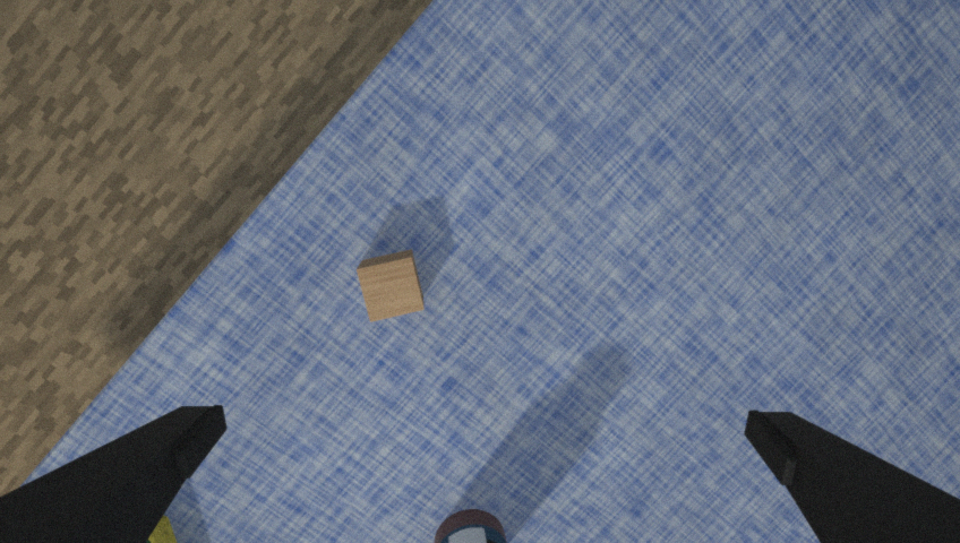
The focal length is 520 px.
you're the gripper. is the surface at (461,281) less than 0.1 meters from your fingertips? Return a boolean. false
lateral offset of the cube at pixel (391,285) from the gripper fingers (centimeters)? 5.0 centimeters to the left
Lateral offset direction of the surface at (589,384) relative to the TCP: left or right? right
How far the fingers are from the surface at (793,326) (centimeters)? approximately 31.1 centimeters
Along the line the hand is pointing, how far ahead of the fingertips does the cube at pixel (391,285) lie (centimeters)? approximately 16.3 centimeters
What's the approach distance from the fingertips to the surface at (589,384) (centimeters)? approximately 19.7 centimeters
